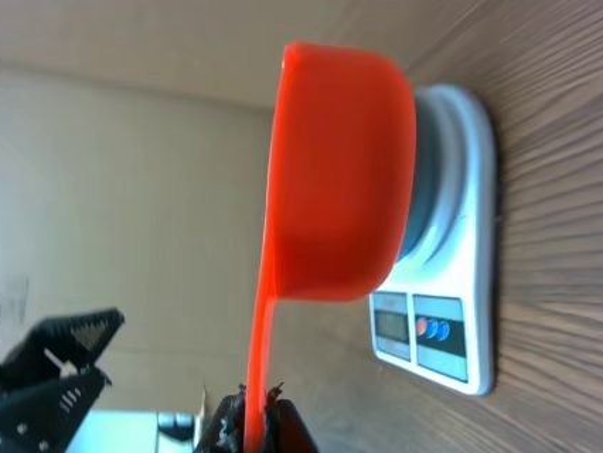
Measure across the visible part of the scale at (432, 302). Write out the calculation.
Physical span ~ 21.0 cm
Edge pixels: (431, 379), (434, 86)
Apparent span = sqrt((434 - 431)**2 + (379 - 86)**2) = 293 px
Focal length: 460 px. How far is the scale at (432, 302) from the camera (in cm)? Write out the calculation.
Depth = focal length * physical span / apparent span = 460 * 21.0 / 293 = 33.0 cm
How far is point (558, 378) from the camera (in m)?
0.244
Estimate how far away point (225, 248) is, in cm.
112.3
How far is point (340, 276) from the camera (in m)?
0.101
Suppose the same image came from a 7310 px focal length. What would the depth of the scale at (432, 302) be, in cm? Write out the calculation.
Depth = focal length * physical span / apparent span = 7310 * 21.0 / 293 = 523.9 cm
